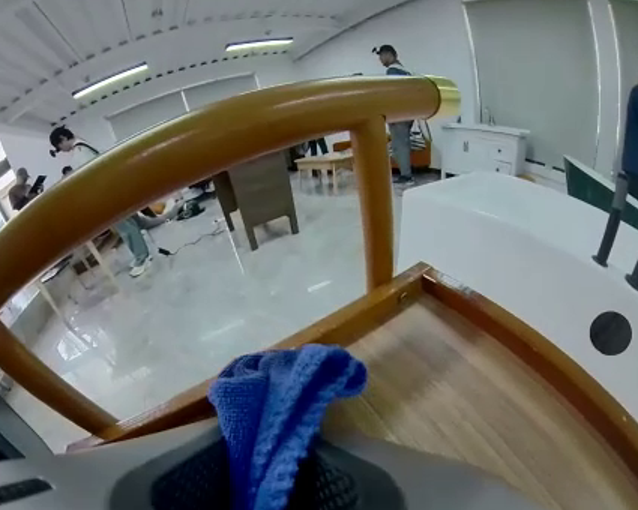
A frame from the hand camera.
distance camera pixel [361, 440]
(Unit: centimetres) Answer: 7 centimetres
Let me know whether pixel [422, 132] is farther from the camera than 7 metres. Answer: no
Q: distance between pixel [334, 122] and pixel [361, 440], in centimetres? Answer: 13 centimetres
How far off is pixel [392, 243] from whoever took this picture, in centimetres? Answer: 16 centimetres
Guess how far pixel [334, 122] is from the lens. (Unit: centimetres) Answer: 11 centimetres
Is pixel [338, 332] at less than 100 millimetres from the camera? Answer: no
